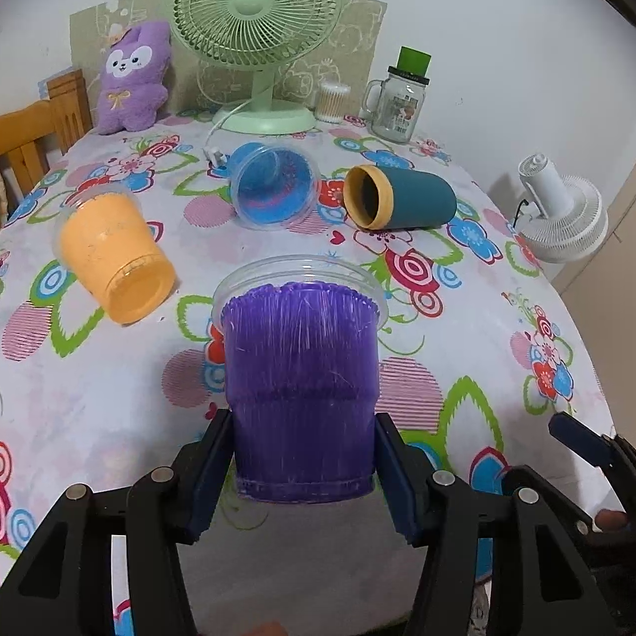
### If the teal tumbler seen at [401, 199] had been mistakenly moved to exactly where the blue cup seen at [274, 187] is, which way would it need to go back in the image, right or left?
right

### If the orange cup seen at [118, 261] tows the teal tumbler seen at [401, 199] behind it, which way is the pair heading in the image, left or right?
left

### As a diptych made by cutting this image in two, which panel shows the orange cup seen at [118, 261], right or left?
left

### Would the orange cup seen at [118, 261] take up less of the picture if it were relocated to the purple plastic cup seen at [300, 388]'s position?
no

